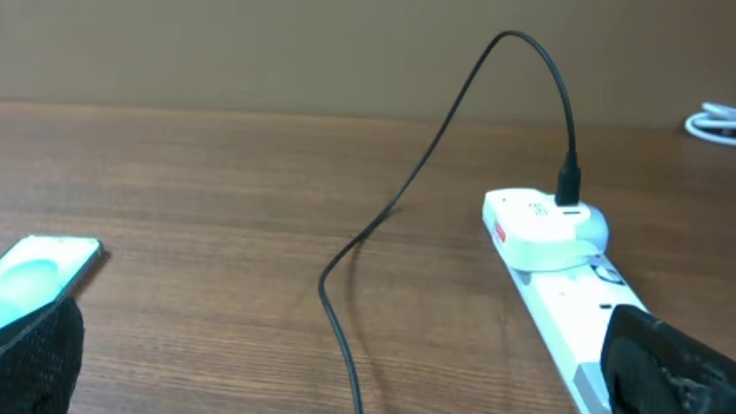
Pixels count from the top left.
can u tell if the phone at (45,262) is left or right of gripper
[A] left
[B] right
[A] left
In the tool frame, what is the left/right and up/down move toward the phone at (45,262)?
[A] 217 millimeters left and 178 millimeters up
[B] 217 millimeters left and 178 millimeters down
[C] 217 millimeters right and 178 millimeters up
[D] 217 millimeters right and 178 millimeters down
[B] 217 millimeters left and 178 millimeters down
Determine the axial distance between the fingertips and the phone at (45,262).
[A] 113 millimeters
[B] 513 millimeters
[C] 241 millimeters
[C] 241 millimeters
